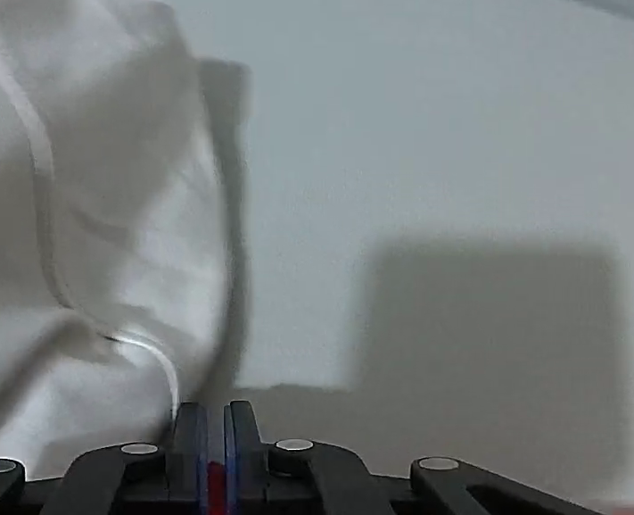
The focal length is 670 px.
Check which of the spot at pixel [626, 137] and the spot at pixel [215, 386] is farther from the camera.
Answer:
the spot at pixel [626, 137]
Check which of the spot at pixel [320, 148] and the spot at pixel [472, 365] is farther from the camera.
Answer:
the spot at pixel [320, 148]
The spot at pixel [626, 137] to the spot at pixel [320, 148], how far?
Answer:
0.172m
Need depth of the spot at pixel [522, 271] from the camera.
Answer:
0.246m
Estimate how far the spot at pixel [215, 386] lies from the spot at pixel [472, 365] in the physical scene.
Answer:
0.086m
